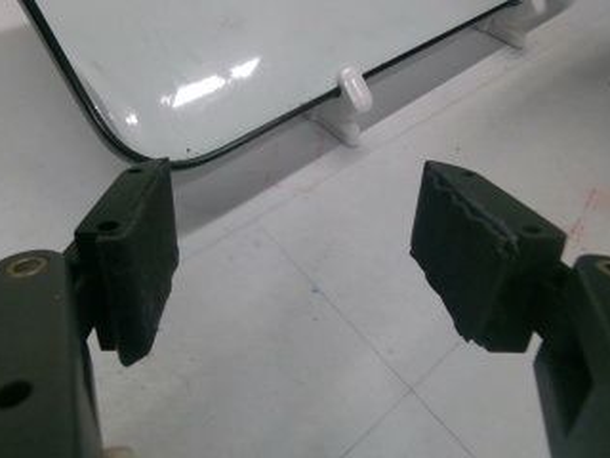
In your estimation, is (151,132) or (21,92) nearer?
(151,132)

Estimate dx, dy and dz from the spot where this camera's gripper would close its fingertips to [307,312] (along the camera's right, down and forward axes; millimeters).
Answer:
(5, 37, 54)

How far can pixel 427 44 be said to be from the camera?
0.232m

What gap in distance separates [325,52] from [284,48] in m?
0.022

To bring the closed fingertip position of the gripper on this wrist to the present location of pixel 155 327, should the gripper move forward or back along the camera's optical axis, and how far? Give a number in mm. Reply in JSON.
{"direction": "back", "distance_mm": 18}

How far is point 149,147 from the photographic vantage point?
0.490 feet

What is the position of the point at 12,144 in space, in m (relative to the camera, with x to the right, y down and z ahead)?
(-0.145, -0.042, 0.193)

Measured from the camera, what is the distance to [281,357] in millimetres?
150

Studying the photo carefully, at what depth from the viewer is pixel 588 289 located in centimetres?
7.0

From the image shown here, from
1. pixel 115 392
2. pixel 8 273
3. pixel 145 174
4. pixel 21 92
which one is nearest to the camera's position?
pixel 8 273

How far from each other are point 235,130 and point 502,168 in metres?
0.144

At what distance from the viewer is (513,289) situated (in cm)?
8.2

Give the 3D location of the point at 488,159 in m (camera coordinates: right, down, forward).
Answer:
(0.097, -0.037, 0.229)

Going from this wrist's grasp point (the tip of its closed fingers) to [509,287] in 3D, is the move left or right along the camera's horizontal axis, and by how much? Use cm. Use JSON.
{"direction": "right", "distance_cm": 4.3}

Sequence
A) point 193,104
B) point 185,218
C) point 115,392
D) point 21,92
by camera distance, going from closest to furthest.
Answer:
point 115,392
point 193,104
point 185,218
point 21,92

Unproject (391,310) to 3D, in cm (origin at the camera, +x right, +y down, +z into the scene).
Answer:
(3.4, 3.2, 16.8)

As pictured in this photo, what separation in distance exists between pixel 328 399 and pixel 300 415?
0.037 feet

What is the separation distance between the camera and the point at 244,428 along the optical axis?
0.440 feet

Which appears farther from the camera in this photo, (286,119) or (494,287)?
(286,119)

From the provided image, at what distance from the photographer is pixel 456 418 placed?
14.6cm

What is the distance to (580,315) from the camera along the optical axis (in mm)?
70

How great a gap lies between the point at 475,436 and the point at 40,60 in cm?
28.8

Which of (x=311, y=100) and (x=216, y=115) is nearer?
(x=216, y=115)

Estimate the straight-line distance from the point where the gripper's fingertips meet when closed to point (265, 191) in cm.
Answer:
8.9

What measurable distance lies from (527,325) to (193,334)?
0.356ft

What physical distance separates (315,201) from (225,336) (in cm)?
7.7

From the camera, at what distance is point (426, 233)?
4.27 inches
